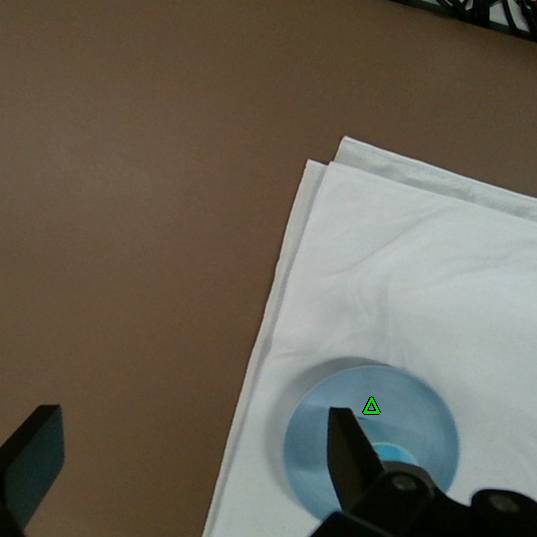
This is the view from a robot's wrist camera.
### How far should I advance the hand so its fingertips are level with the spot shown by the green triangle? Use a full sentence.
The forward offset of the spot shown by the green triangle from the gripper's fingertips along the gripper's axis is 13.4 inches.

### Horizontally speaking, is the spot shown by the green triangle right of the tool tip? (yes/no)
yes

